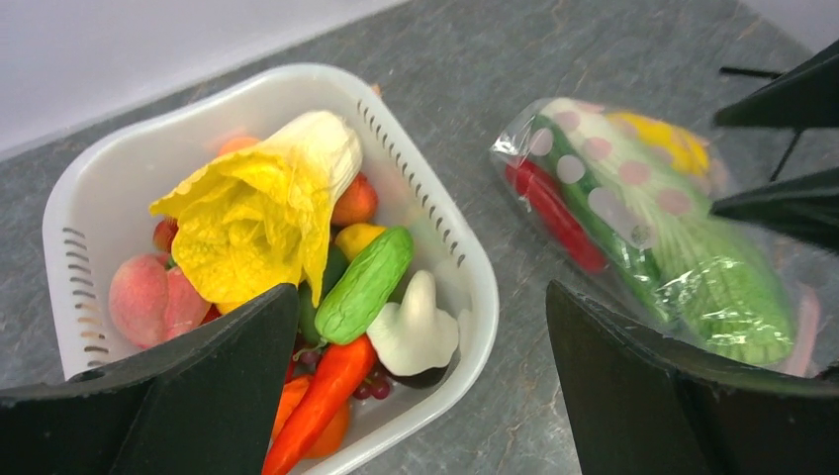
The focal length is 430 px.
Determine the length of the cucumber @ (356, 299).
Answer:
Roughly 4.7 in.
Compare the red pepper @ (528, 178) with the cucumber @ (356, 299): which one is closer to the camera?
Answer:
The cucumber.
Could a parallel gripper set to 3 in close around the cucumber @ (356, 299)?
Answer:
Yes.
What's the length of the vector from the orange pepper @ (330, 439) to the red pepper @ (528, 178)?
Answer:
Roughly 11.6 in.
